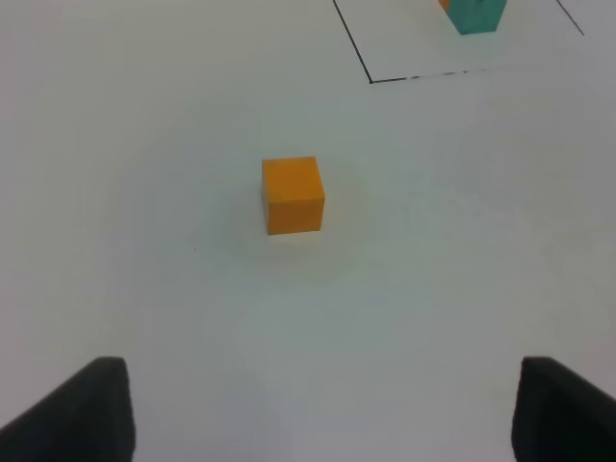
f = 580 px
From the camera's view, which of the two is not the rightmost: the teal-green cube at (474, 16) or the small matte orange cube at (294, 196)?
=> The small matte orange cube
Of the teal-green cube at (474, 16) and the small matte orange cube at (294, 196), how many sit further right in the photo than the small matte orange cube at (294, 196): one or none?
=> One
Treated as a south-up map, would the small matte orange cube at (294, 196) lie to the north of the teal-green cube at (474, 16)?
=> Yes
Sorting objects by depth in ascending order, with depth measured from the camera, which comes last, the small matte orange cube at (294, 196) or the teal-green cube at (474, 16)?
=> The teal-green cube
